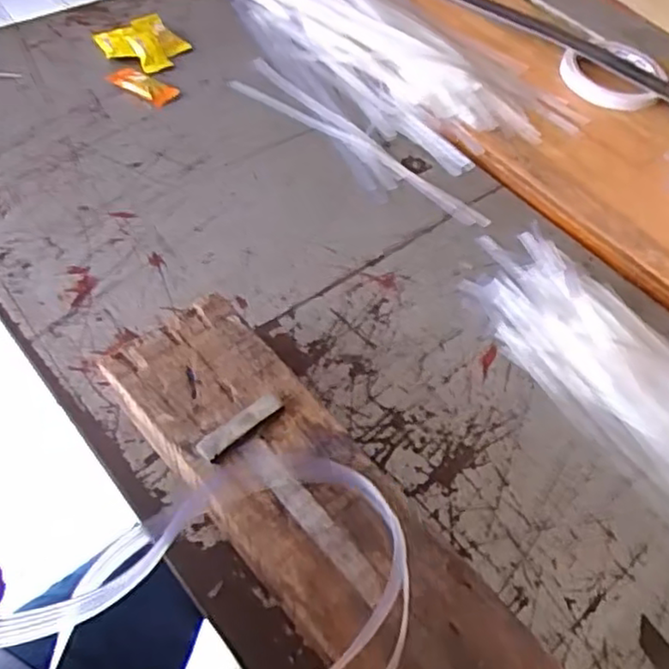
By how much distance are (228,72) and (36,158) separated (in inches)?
6.80

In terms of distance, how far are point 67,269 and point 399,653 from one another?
0.303 m

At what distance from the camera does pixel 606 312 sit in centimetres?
43.2

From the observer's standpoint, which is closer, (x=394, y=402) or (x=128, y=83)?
(x=394, y=402)

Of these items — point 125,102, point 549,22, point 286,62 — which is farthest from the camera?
point 549,22

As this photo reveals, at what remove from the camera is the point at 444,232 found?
0.487 meters

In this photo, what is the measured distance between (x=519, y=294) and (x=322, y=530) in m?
0.225

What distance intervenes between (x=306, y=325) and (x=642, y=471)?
217 millimetres

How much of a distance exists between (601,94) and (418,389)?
0.358m

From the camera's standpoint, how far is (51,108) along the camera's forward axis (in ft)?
1.731

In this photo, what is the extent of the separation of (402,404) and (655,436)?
14.9cm

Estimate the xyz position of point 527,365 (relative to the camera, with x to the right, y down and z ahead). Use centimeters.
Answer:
(12.2, 2.0, 42.2)

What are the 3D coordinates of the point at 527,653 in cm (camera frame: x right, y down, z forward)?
(7.9, 13.1, 28.0)

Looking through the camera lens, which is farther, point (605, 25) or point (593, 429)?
point (605, 25)

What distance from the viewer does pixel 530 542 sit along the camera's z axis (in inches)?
14.10

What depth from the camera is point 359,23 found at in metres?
0.602

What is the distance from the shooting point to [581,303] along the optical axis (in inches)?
17.26

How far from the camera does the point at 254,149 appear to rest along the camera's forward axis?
52.6 cm

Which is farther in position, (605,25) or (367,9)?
(605,25)

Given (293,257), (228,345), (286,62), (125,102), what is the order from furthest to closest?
1. (286,62)
2. (125,102)
3. (293,257)
4. (228,345)

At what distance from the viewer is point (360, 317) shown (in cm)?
43.7

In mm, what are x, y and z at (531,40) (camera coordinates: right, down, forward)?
(187, -279, 625)

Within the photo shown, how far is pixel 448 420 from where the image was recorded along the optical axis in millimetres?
398
